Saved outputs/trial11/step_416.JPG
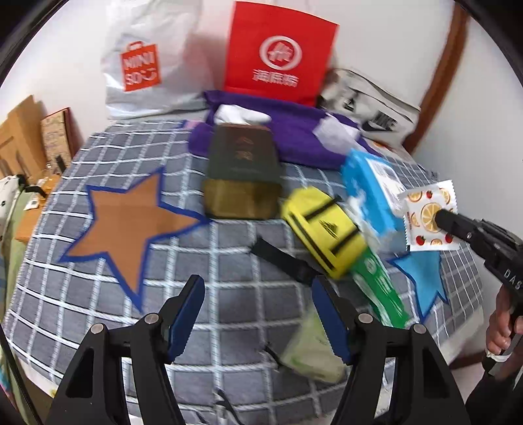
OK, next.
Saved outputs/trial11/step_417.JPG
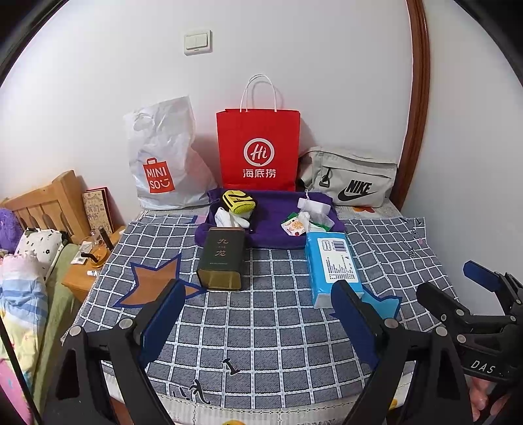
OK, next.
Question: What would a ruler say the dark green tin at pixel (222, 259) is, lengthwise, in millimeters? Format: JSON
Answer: {"estimate_mm": 129}

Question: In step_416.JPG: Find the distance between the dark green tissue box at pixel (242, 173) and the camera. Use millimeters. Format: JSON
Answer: {"estimate_mm": 188}

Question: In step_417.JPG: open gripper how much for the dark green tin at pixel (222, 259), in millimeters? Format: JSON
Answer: {"estimate_mm": 79}

